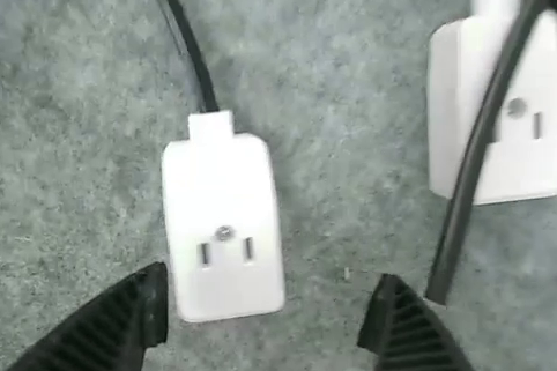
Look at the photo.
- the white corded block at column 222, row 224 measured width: 1.1 in
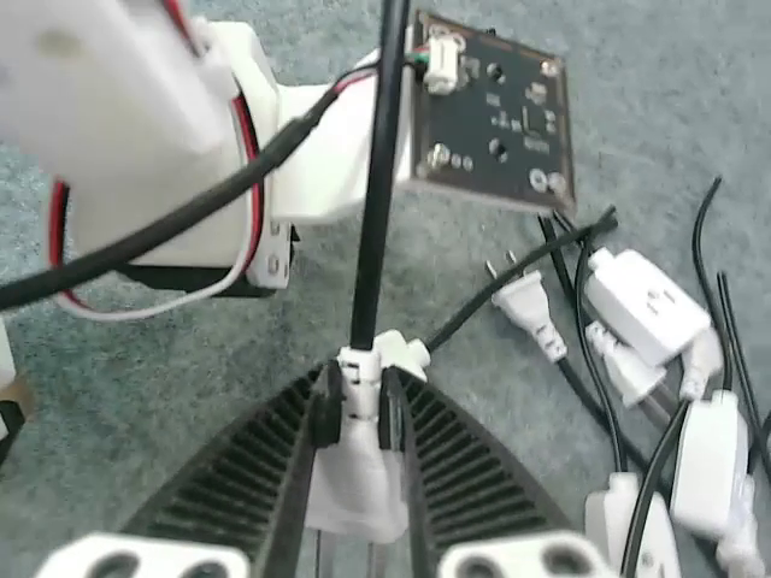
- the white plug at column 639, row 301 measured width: 1.4 in
